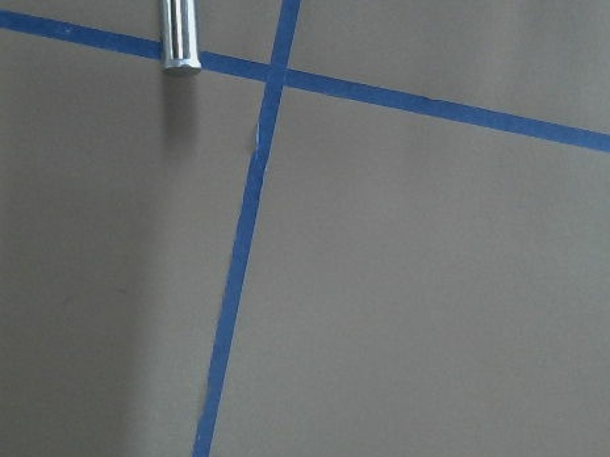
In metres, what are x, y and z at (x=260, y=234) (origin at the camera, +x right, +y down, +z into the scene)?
(-0.025, 0.003, 0.349)

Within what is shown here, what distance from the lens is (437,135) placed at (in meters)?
0.354

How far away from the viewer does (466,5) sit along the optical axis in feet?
1.144

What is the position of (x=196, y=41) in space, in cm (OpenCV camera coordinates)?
(-5.1, -8.8, 28.2)

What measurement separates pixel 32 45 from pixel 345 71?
0.575ft

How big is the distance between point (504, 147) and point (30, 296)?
28.5 cm

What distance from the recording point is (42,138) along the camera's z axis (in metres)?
0.332

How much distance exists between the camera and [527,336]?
370mm

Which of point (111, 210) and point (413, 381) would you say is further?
point (413, 381)

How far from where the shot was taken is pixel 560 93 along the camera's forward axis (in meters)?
0.359

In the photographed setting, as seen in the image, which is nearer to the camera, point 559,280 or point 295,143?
point 295,143

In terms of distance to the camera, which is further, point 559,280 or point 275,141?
point 559,280

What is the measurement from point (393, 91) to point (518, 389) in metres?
0.192

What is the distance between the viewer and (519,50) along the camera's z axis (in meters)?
0.354

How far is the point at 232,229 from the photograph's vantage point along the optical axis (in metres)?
0.347

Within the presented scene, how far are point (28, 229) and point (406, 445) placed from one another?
0.254 meters

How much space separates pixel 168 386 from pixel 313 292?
0.100m

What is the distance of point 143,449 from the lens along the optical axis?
0.354 metres

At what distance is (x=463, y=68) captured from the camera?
1.154ft

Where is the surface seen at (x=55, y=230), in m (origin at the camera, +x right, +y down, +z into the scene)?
(-0.141, 0.001, 0.337)

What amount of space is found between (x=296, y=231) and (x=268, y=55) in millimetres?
101
